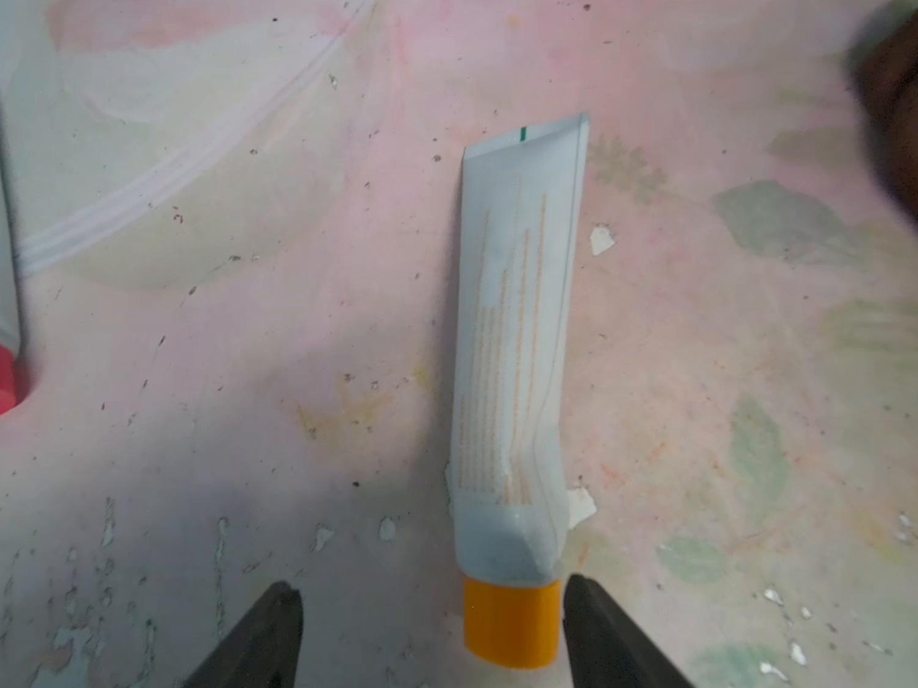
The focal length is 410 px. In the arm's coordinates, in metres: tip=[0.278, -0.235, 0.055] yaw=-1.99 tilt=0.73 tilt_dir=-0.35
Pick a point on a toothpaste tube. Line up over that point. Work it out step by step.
Toothpaste tube: at (518, 342)
Going straight down, the gripper lands at: (443, 541)
Offset right in the picture: about 0.025 m
Offset up in the picture: about 0.057 m
Picture right, in the arm's axes = (cos(yaw), sin(yaw)) = (cos(-1.99), sin(-1.99)) = (-0.407, -0.913)
Picture up, in the arm's axes = (-sin(yaw), cos(yaw)) = (0.913, -0.407)
Move = offset right * picture right + offset up * picture up = 0.025 * (-0.407, -0.913) + 0.057 * (0.913, -0.407) = (0.042, -0.046) m
Goal = tip + move = (0.278, -0.235) + (0.042, -0.046) = (0.320, -0.281) m
Distance to move = sqrt(0.042^2 + (-0.046)^2) = 0.062 m
Lined up to begin with (within 0.02 m)? 0.062 >= 0.02, so no
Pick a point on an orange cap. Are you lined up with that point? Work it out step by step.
Orange cap: at (512, 622)
Going straight down, the gripper lands at: (443, 541)
Offset right in the picture: about 0.020 m
Offset up in the picture: about -0.015 m
Picture right, in the arm's axes = (cos(yaw), sin(yaw)) = (cos(-1.99), sin(-1.99)) = (-0.407, -0.913)
Picture up, in the arm's axes = (-sin(yaw), cos(yaw)) = (0.913, -0.407)
Move = offset right * picture right + offset up * picture up = 0.020 * (-0.407, -0.913) + (-0.015) * (0.913, -0.407) = (-0.022, -0.012) m
Goal = tip + move = (0.278, -0.235) + (-0.022, -0.012) = (0.256, -0.247) m
Distance to move = sqrt((-0.022)^2 + (-0.012)^2) = 0.025 m
Lined up (within 0.02 m)? 0.025 >= 0.02, so no
